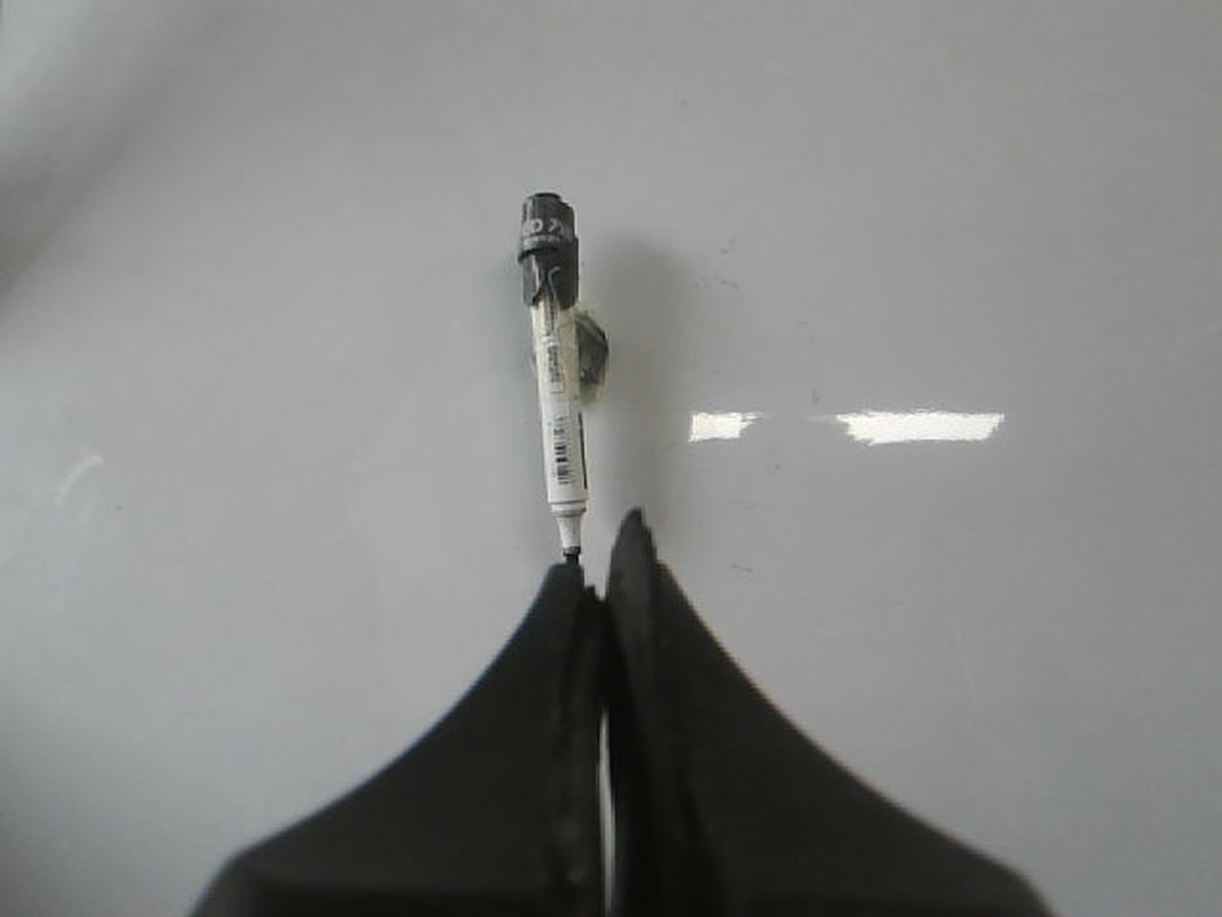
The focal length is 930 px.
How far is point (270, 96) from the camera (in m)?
0.388
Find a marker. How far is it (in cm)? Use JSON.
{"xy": [562, 447], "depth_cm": 26.6}
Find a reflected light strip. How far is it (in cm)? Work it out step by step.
Position in the image: (875, 428)
Edges: (846, 427), (997, 427)
Apparent size = 997 - 846 = 151 px
True size ≈ 5.6 cm
Distance from the camera = focal length * true size / apparent size = 930 * 5.6 / 151 = 34.5 cm
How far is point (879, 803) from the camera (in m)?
0.071
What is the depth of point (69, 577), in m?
0.369
